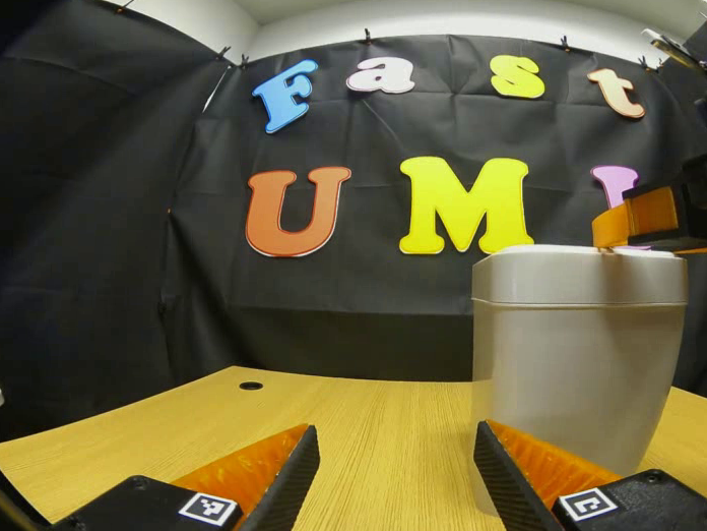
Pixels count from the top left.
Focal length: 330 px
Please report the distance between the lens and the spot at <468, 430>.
Roughly 413 millimetres.

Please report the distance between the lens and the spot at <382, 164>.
Roughly 862 millimetres.

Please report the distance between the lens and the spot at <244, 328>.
Roughly 811 millimetres.

